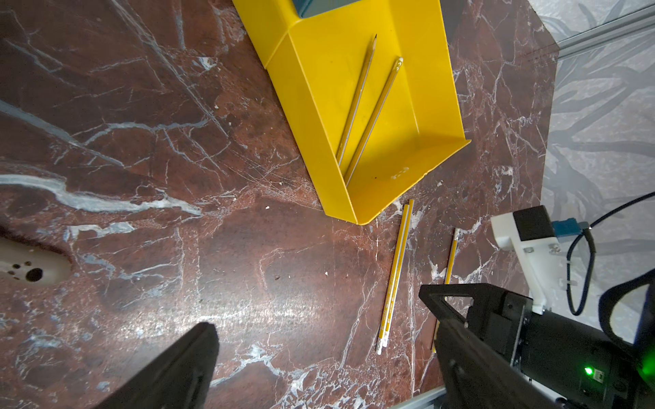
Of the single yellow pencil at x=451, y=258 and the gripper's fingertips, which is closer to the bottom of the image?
the gripper's fingertips
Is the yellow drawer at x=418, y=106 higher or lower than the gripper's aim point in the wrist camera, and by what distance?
5.8 cm up
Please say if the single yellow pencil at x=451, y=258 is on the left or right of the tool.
right
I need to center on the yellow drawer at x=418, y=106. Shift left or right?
right
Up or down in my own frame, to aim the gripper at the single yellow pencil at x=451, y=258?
down
